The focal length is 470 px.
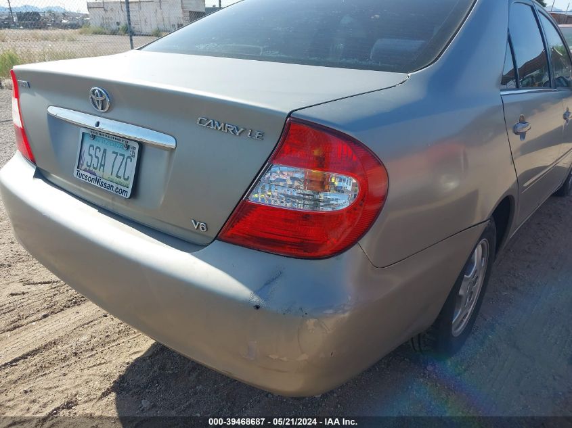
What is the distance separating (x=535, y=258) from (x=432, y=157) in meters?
2.29

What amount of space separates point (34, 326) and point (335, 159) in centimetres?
190

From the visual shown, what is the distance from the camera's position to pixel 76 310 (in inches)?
98.6

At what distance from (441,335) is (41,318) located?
6.50 ft

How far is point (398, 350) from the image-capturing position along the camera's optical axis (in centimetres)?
229

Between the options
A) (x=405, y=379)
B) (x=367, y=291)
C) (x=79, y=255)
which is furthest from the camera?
(x=405, y=379)

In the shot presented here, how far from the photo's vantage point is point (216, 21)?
255 centimetres

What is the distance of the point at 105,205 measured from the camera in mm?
1732

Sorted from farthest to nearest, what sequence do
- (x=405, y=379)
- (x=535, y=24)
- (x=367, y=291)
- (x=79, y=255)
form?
(x=535, y=24)
(x=405, y=379)
(x=79, y=255)
(x=367, y=291)

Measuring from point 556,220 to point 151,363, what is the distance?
3623mm

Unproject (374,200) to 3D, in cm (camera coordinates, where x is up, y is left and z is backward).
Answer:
(4, -25, -133)

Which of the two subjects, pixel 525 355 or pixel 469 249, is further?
pixel 525 355

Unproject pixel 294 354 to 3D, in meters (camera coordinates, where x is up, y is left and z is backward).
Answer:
(-0.40, -0.02, -1.31)

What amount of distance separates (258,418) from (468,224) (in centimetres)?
114

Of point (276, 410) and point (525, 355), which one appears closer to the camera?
point (276, 410)

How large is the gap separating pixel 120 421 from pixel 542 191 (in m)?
2.77

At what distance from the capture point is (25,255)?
3.02m

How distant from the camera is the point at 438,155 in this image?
61.0 inches

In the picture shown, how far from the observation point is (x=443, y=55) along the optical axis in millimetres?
1778

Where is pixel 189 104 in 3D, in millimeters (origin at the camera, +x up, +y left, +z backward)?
(340, 300, -1448)

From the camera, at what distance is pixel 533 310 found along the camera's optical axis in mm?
2699

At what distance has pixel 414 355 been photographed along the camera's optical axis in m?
2.27
